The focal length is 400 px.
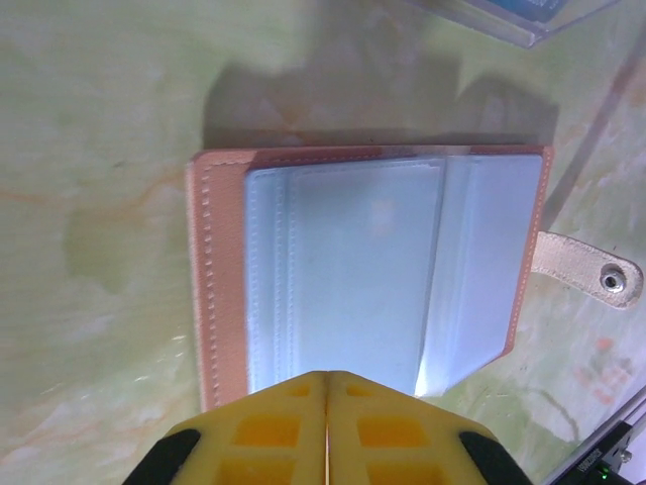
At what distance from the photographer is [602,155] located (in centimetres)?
22.0

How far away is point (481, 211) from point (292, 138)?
0.259 feet

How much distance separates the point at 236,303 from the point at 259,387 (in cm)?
2.7

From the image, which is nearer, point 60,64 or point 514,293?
point 60,64

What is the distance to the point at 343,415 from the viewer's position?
0.069 meters

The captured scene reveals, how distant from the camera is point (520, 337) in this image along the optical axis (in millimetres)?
222

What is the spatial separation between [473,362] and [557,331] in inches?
4.53

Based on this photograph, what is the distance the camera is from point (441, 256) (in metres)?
0.137

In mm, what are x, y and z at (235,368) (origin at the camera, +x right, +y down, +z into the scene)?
(-24, 34, 108)

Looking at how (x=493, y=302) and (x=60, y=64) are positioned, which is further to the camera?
(x=493, y=302)

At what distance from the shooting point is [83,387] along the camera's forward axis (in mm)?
92

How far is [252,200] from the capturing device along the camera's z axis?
9.4 cm

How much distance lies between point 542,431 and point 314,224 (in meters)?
0.288

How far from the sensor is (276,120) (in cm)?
10.2

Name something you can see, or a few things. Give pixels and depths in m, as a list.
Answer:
- snap stud (612,278): 0.169 m
- small tan bifold card holder (218,282): 0.098 m

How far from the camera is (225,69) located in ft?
0.299

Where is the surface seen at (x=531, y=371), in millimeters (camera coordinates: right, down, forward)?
(130, 80, 245)
